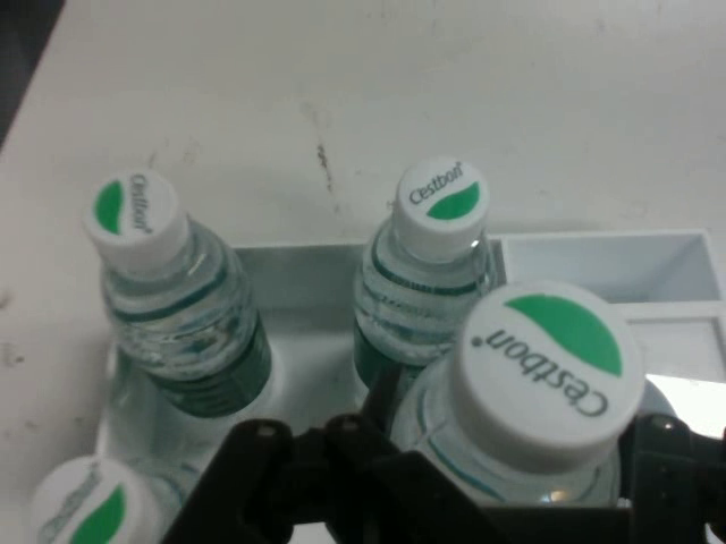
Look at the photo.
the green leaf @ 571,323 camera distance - 13cm
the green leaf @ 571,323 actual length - 2cm
